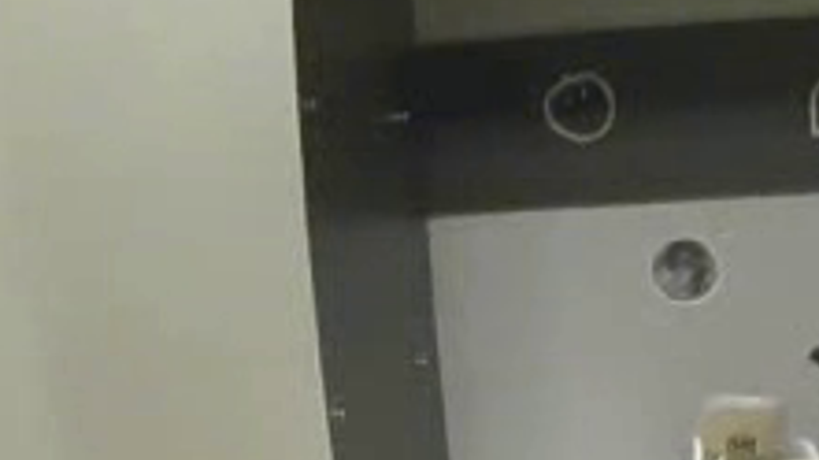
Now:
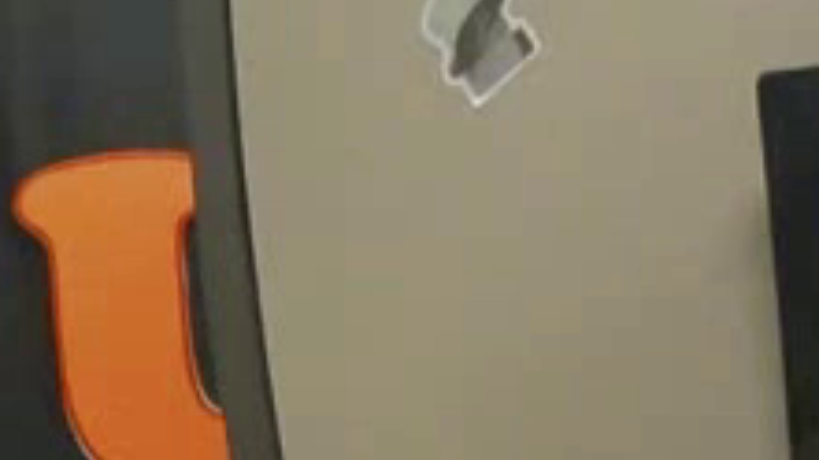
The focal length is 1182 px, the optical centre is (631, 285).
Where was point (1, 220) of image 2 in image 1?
hidden
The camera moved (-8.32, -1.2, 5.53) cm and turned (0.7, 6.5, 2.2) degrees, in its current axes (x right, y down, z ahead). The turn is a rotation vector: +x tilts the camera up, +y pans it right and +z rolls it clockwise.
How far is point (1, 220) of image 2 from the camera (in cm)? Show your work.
Match in image 1: hidden, so can't triangulate
Depth: about 81.0 cm
